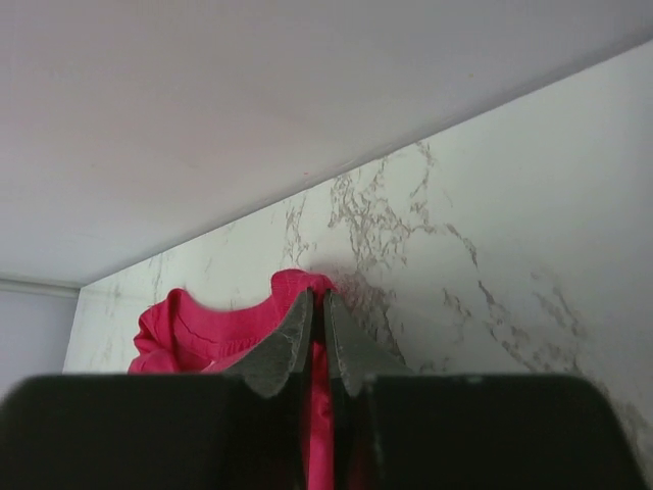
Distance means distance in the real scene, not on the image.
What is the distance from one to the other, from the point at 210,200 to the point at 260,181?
49 millimetres

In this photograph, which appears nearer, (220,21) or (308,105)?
(220,21)

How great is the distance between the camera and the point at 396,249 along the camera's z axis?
143 mm

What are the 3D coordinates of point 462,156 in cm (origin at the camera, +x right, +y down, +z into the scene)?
(4.5, -2.9, 12.9)

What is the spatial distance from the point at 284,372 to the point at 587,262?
7.5cm

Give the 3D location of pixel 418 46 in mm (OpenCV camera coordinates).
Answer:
(25, -52, 104)

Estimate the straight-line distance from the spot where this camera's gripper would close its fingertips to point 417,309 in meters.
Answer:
0.037

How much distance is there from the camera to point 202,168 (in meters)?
0.192

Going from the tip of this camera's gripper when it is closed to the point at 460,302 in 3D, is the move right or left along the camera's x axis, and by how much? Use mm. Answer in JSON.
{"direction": "right", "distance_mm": 42}

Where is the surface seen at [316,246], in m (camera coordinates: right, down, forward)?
(-0.004, 0.000, 0.181)

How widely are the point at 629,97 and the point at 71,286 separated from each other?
0.862 m

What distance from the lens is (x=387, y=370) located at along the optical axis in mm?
79

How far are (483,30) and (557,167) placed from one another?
0.040 metres

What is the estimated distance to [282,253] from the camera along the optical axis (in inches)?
8.01

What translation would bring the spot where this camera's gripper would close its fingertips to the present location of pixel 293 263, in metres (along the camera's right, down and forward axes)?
(-0.013, -0.012, 0.045)

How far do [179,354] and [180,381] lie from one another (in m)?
0.259

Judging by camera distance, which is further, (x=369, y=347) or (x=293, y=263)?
(x=293, y=263)

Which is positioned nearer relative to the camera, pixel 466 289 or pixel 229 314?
pixel 466 289

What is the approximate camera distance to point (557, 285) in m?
0.098

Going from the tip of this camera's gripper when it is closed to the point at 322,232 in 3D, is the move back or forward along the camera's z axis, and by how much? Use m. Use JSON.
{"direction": "forward", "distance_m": 0.031}

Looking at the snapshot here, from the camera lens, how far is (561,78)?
0.357ft

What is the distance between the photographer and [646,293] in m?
0.084

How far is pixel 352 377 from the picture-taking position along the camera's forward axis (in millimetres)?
74

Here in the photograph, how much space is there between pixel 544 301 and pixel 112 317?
1.615ft

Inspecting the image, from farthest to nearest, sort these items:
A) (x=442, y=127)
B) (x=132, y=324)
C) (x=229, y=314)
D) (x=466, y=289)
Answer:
(x=132, y=324) > (x=229, y=314) > (x=442, y=127) > (x=466, y=289)

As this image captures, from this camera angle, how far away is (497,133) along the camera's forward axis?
0.121 m

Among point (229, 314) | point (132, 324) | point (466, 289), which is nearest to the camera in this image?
point (466, 289)
